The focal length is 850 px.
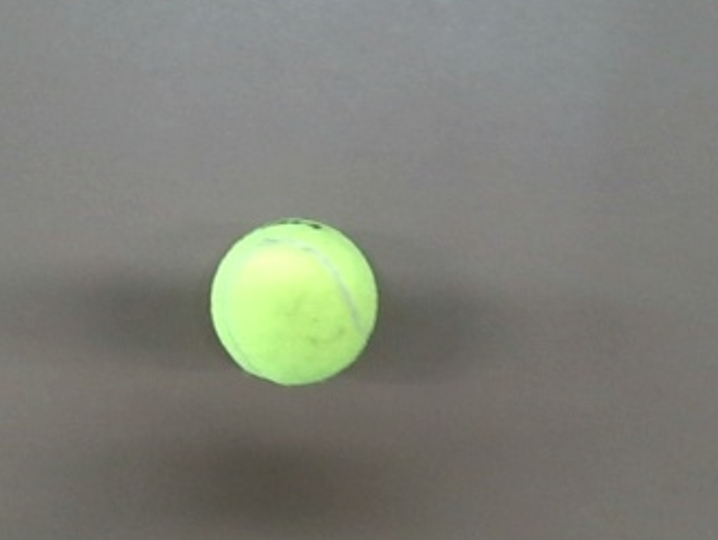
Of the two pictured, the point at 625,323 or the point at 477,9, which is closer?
the point at 477,9

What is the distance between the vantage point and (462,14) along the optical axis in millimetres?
349

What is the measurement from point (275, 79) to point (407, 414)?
15.6 centimetres

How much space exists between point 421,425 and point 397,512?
0.04 meters

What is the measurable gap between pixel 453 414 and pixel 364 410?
0.04 metres

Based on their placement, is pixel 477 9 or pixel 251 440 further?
pixel 251 440

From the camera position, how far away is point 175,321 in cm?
36.3

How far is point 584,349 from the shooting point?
377 mm

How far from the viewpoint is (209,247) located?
1.178ft

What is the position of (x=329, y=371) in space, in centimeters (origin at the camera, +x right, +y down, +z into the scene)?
(-1.2, 3.9, 32.7)

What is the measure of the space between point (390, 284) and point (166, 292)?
9.7 cm

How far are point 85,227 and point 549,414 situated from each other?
0.718 feet

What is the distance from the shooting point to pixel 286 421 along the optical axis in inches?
14.73

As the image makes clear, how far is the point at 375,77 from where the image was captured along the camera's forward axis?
351mm

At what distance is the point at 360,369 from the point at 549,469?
9.7 cm

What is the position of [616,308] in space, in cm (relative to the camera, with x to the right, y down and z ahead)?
(11.0, 1.7, 37.5)

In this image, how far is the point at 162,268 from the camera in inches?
14.14

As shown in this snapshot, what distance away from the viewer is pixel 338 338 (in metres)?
0.32

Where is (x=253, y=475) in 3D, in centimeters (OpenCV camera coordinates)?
(-4.8, 9.3, 37.8)

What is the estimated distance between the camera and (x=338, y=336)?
31.8 centimetres

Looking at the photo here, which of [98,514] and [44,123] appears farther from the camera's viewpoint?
[98,514]
